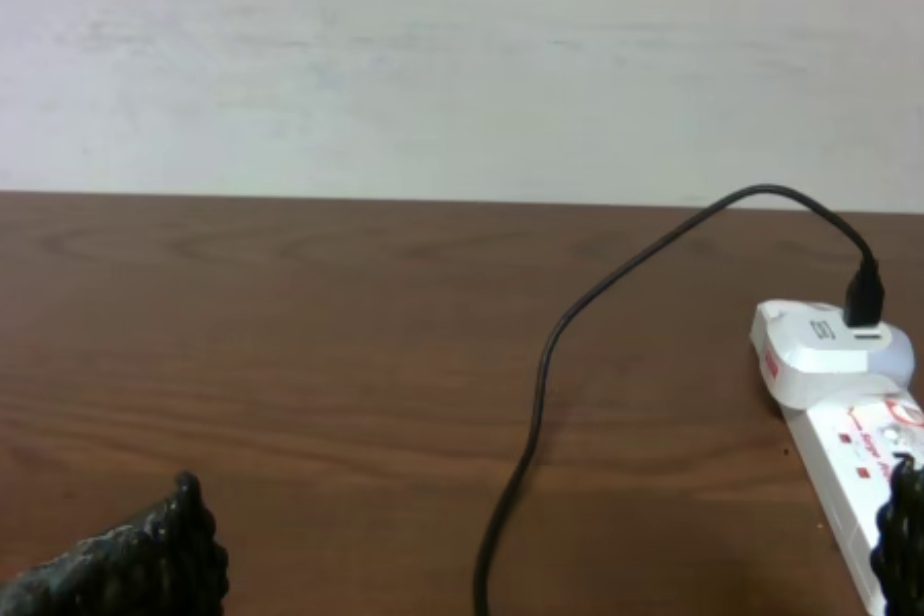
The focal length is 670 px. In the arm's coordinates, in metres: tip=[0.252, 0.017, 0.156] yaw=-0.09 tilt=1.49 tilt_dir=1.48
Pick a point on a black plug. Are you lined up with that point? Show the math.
Black plug: pixel (865, 295)
Where the gripper would land, going straight down: below the image
Gap right in the image ≈ 0.161 m
Gap up in the image ≈ 0.228 m
Image right, in the arm's axes = (cos(yaw), sin(yaw)) = (cos(-0.09), sin(-0.09)) = (0.996, -0.090)
Image up, in the arm's axes = (-sin(yaw), cos(yaw)) = (0.090, 0.996)
Move = gap right · image right + gap up · image up = 0.161 · (0.996, -0.090) + 0.228 · (0.090, 0.996) = (0.181, 0.213) m
Target = tip + move = (0.252, 0.017) + (0.181, 0.213) = (0.433, 0.230) m
Length of the move = √(0.181² + 0.213²) = 0.280 m
Lined up (within 0.02 m)? 0.280 ≥ 0.02, so no
